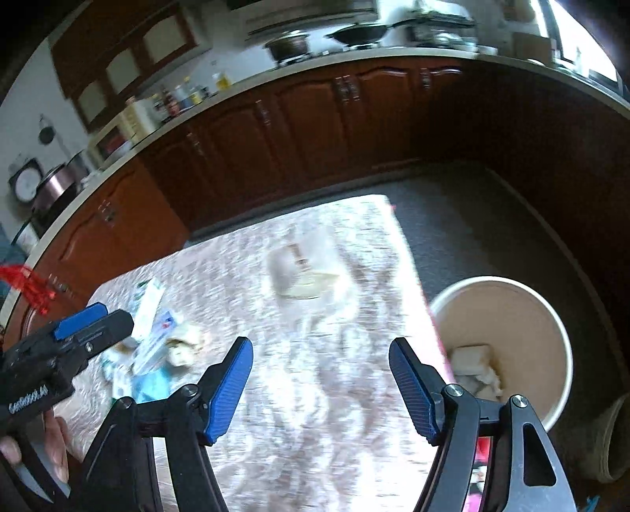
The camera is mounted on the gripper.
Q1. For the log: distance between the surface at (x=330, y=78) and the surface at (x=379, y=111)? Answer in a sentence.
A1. They're about 30.3 centimeters apart.

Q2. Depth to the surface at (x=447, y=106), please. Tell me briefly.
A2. Roughly 93.7 centimeters from the viewpoint.

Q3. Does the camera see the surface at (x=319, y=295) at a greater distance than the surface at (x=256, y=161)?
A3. no

